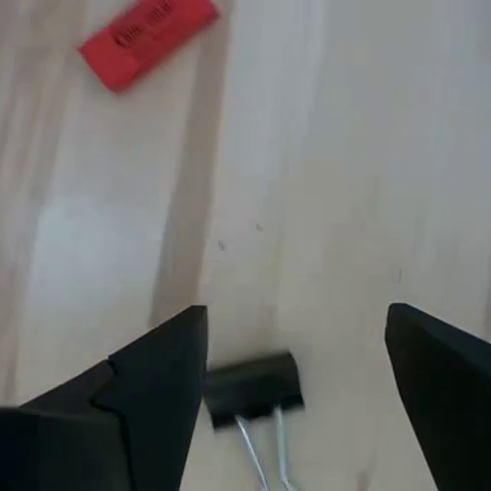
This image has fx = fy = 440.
L/R offset to the black clip at x=254, y=389 (mm; use signs: + is left) ... 12
the black clip at x=254, y=389 distance to camera (mm) ... 152
